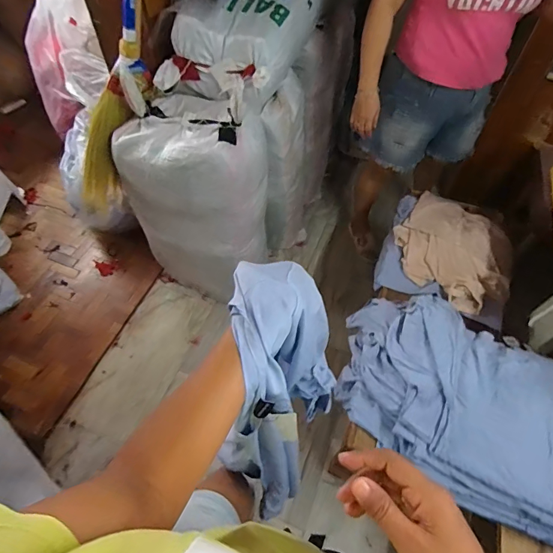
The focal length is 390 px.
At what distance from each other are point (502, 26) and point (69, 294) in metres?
1.831

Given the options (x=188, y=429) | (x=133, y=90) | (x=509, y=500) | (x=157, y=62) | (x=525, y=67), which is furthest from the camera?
(x=525, y=67)

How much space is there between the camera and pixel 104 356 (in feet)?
5.018

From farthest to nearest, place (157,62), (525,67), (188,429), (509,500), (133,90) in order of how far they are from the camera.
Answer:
1. (525,67)
2. (157,62)
3. (133,90)
4. (509,500)
5. (188,429)

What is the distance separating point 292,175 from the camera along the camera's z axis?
147.1cm

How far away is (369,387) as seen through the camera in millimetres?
947

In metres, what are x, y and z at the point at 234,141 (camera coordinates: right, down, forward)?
(-0.110, -0.357, 1.010)

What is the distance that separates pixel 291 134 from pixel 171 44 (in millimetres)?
453

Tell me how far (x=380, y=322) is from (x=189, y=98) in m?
0.887

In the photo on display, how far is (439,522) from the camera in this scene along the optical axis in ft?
0.924

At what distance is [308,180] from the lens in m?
1.744

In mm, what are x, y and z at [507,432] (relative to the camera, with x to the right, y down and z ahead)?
(483, 324, 812)

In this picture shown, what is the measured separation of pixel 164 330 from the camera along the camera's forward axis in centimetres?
158.0

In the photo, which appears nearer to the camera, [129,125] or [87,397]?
[129,125]

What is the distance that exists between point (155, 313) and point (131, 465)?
4.353ft

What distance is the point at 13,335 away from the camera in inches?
65.97

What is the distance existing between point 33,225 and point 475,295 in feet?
7.223

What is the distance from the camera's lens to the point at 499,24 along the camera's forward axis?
973 millimetres

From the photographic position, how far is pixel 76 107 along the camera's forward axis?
79.88 inches

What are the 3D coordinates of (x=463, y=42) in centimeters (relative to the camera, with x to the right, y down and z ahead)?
(50.0, -62.5, 101.6)

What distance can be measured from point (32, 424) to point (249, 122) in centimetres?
126.1

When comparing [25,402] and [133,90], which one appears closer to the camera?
[133,90]

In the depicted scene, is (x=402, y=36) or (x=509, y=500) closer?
(x=509, y=500)
